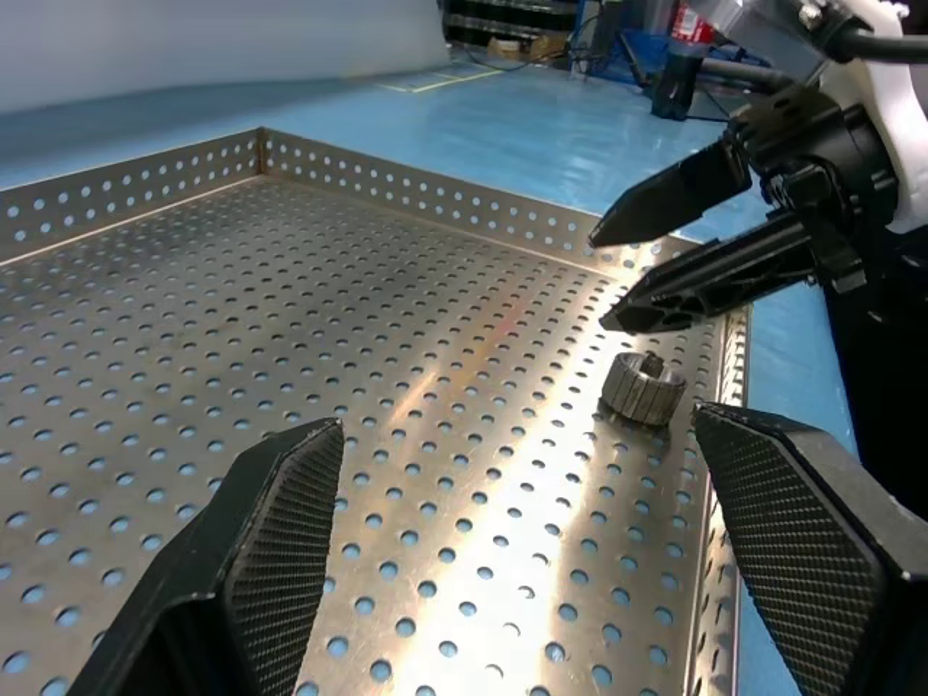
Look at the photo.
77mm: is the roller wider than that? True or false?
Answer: false
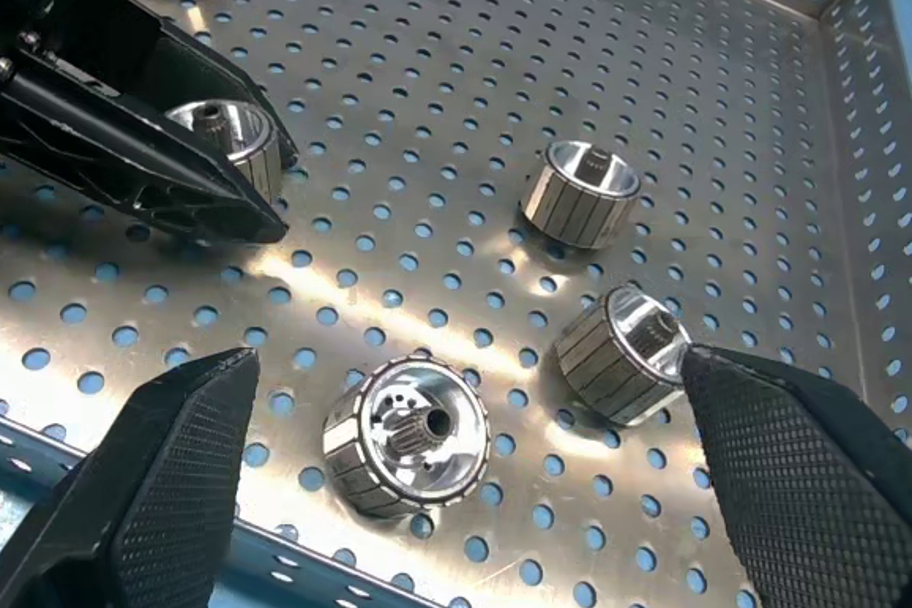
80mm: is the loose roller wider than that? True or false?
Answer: false
